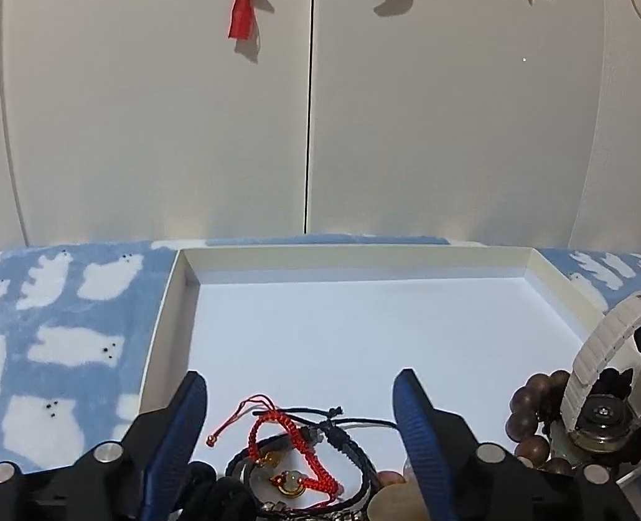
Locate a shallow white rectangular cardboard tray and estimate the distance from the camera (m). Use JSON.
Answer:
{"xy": [541, 270], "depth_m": 0.331}

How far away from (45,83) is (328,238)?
335 millimetres

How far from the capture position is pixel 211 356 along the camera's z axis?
9.15 inches

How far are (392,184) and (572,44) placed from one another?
315 mm

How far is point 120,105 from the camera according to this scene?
30.5cm

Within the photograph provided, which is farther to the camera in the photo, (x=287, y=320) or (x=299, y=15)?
(x=299, y=15)

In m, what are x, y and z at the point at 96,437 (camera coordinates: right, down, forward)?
(-0.118, 0.093, 0.163)

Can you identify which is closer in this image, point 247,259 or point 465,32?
point 247,259

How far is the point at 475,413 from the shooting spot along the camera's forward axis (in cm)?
20.6

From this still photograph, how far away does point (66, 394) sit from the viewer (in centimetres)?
18.3

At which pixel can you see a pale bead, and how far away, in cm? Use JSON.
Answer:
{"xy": [291, 480], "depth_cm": 15.8}

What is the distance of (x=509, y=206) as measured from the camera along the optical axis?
1.419 ft

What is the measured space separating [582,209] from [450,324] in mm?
360

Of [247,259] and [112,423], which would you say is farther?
[247,259]

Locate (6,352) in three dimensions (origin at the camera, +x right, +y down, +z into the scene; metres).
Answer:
(-0.222, 0.062, 0.199)

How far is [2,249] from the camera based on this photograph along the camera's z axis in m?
0.333

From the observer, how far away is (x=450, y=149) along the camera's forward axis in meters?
0.381

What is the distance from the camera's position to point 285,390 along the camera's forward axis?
8.41 inches

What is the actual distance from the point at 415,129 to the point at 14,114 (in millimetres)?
412

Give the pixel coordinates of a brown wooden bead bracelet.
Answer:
[535,410]
